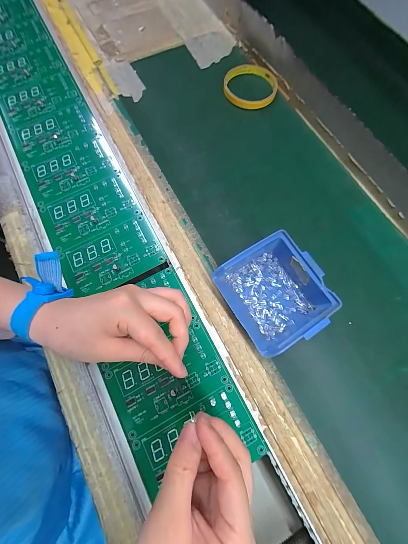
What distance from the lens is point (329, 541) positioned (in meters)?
0.227

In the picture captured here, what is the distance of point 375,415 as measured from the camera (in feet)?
0.822

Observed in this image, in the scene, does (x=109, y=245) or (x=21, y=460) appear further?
(x=109, y=245)

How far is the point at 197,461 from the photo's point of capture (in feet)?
0.565

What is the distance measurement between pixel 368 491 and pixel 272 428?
10.2 cm

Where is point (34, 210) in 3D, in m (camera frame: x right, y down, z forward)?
(-0.236, -0.086, 0.334)

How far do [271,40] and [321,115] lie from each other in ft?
0.457

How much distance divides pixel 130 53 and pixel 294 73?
0.947ft

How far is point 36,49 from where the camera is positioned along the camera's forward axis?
436mm

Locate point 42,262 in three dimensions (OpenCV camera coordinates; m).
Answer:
(-0.144, -0.009, 0.216)

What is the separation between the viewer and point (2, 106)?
0.399 meters

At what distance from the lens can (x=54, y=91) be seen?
0.407m

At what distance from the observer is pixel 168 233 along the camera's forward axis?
30.9 centimetres

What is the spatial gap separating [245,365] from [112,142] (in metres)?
0.367

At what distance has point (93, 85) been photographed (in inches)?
15.53

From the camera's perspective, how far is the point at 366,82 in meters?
1.589

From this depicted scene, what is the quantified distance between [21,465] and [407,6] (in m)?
2.216

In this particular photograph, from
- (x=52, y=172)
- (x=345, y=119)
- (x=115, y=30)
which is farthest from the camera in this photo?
(x=115, y=30)

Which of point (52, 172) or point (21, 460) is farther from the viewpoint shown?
point (52, 172)

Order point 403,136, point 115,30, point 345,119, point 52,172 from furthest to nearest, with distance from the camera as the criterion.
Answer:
1. point 403,136
2. point 115,30
3. point 52,172
4. point 345,119

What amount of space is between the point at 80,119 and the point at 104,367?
382 mm

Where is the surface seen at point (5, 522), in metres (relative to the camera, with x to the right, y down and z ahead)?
(-0.148, 0.187, 0.184)
